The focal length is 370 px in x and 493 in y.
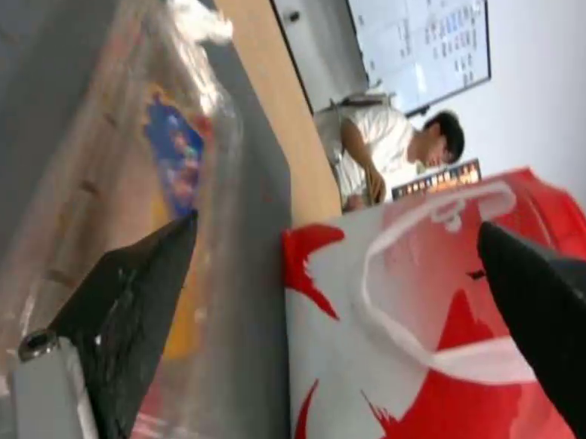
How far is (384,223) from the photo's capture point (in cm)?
36.9

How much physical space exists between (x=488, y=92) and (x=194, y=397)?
131.50 inches

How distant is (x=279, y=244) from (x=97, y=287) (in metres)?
0.372

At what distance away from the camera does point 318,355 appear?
0.343 meters

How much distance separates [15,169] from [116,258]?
11.0 cm

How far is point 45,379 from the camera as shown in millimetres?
67

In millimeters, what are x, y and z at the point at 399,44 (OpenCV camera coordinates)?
(863, -1059, 2939)

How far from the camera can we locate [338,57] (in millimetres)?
3094

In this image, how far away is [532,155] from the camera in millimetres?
3263

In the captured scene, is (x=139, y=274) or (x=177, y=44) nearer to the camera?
(x=139, y=274)

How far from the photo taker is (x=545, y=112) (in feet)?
9.918

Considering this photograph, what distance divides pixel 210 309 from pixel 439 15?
9.702ft

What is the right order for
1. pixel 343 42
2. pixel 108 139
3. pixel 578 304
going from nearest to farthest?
pixel 578 304
pixel 108 139
pixel 343 42

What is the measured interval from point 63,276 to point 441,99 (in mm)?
3337

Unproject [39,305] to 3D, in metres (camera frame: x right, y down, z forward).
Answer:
(-0.112, 0.029, 0.164)

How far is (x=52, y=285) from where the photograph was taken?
17.1 centimetres

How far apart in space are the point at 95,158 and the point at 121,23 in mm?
89

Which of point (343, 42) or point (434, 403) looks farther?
point (343, 42)

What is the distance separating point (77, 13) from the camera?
0.726ft

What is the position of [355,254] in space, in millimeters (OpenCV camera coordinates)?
(65, 27, 375)

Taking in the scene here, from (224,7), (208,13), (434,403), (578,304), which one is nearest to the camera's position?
(578,304)

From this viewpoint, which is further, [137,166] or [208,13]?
[208,13]

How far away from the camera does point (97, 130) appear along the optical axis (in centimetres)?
21.8
